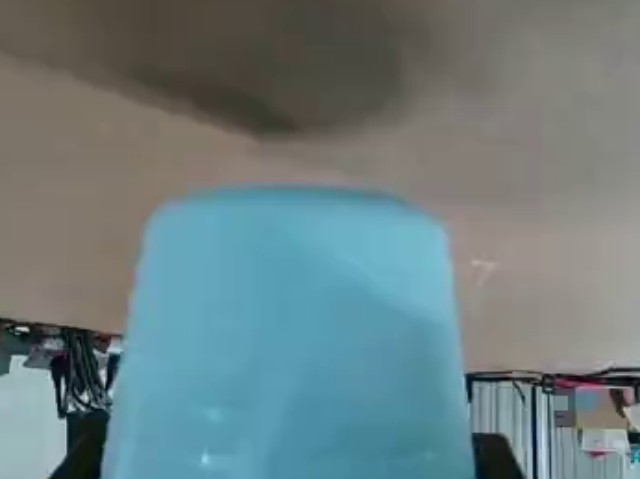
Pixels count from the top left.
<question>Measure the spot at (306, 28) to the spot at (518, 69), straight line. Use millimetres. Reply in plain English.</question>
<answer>37 mm</answer>
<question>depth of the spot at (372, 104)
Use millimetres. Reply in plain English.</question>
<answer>It's 138 mm away.</answer>
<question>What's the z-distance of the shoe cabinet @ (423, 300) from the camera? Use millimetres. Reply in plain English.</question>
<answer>I don't see the shoe cabinet anywhere in the frame.</answer>
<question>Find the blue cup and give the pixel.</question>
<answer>(282, 413)</answer>
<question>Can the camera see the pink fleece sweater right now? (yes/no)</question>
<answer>no</answer>
